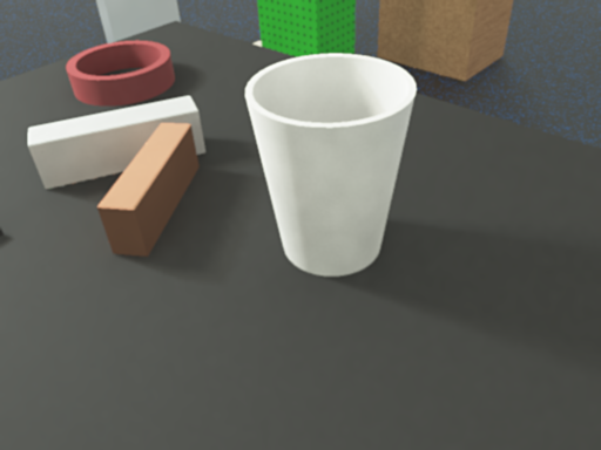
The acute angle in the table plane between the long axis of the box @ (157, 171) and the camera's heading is 12°.
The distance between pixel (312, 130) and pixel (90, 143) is 202 mm.
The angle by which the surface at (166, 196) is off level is 90°.
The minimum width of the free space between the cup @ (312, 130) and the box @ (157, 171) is 71 mm.
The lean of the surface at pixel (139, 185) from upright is 89°.
